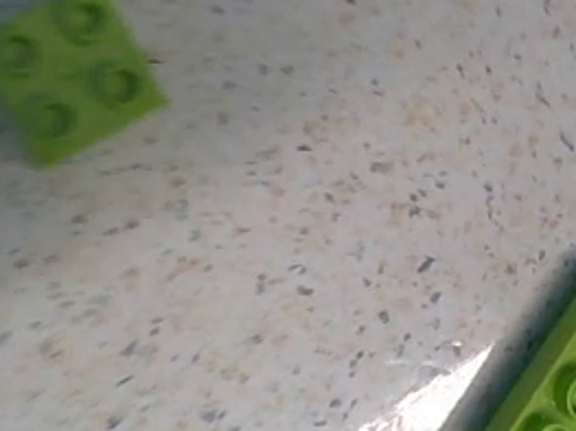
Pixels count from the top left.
Input: Determine whether the small green square lego at <64, 66> is wider than 0.7 inches. (Y/N)
Output: Y
Input: Could you estimate how far the small green square lego at <64, 66> is from the camera?
Output: The small green square lego at <64, 66> sits about 7.1 inches away.
